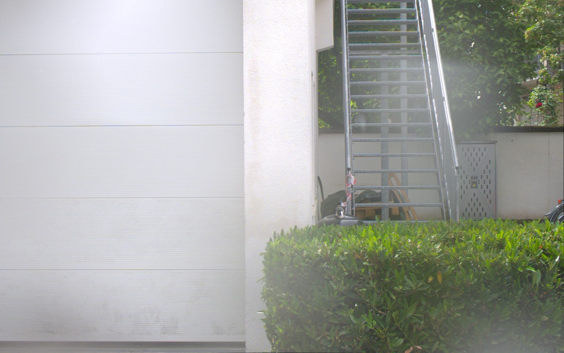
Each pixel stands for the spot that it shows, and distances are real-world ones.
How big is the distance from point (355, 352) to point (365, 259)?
529 millimetres

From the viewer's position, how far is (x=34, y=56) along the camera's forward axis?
861 centimetres

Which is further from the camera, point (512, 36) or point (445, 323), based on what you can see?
point (512, 36)

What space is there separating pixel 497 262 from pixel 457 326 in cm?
46

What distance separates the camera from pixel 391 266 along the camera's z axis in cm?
572

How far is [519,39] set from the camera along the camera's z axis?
744 inches

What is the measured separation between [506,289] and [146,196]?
3749mm

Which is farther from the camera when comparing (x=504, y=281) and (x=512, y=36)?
(x=512, y=36)

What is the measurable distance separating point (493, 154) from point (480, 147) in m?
0.28

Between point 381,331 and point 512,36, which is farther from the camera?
point 512,36

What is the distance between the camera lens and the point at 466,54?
18161mm

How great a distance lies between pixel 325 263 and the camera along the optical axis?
5.77m

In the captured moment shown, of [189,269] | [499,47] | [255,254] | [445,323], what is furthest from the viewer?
[499,47]

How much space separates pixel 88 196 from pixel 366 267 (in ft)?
11.5

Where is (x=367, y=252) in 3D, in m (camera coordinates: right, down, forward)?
(0.52, 0.46, 5.93)

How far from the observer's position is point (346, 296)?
5770mm

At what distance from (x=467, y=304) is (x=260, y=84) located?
275 centimetres

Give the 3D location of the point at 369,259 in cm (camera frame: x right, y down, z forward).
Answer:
(51, 50, 580)

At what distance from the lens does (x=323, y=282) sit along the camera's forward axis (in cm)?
587

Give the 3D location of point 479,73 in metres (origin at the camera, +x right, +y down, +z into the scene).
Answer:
(3.62, -1.78, 18.26)

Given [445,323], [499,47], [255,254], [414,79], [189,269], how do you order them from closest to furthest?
[445,323]
[255,254]
[189,269]
[414,79]
[499,47]

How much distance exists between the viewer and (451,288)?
5.72 meters

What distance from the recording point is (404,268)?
580cm
